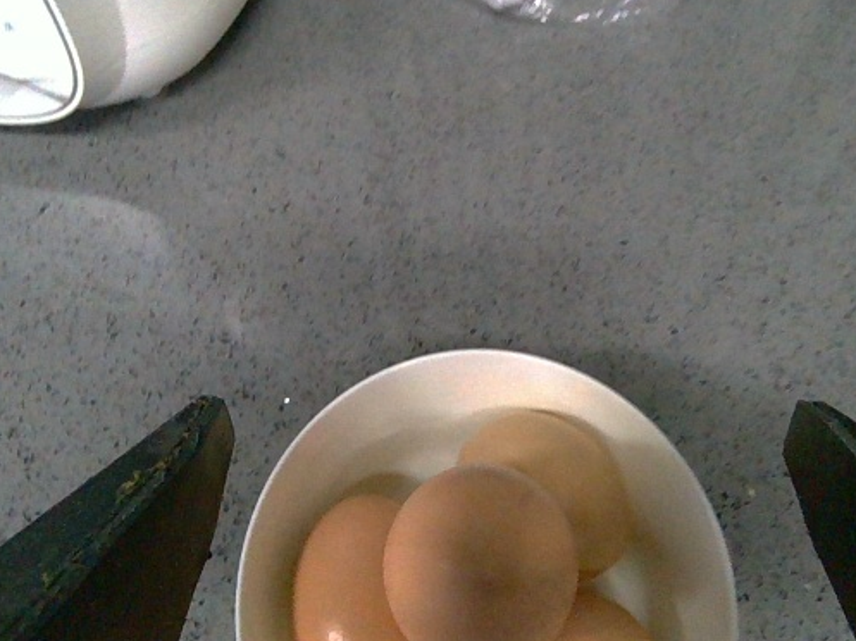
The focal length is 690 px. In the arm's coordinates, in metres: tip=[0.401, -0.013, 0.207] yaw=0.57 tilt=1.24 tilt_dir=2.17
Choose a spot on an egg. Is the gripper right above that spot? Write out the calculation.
Egg: pixel (481, 567)
Going straight down, the gripper lands at: (495, 534)
Offset right in the image ~ -0.004 m
Offset up in the image ~ -0.006 m
Image right, in the arm's axes = (cos(yaw), sin(yaw)) = (cos(0.57), sin(0.57)) = (0.842, 0.540)
Image up, in the arm's axes = (-sin(yaw), cos(yaw)) = (-0.540, 0.842)
Move = offset right * image right + offset up * image up = -0.004 * (0.842, 0.540) + (-0.006) * (-0.540, 0.842) = (0.000, -0.007) m
Target = tip + move = (0.401, -0.013) + (0.000, -0.007) = (0.401, -0.020) m
Length of the move = sqrt(0.000**2 + (-0.007)**2) = 0.007 m
Lined up (within 0.02 m)? 0.007 < 0.02, so yes
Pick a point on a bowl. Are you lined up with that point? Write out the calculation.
Bowl: pixel (390, 433)
Going straight down, the gripper lands at: (495, 534)
Offset right in the image ~ -0.030 m
Offset up in the image ~ 0.046 m
Image right, in the arm's axes = (cos(yaw), sin(yaw)) = (cos(0.57), sin(0.57)) = (0.842, 0.540)
Image up, in the arm's axes = (-sin(yaw), cos(yaw)) = (-0.540, 0.842)
Move = offset right * image right + offset up * image up = -0.030 * (0.842, 0.540) + 0.046 * (-0.540, 0.842) = (-0.050, 0.023) m
Target = tip + move = (0.401, -0.013) + (-0.050, 0.023) = (0.351, 0.010) m
Length of the move = sqrt((-0.050)**2 + 0.023**2) = 0.055 m
Lined up (within 0.02 m)? 0.055 >= 0.02, so no
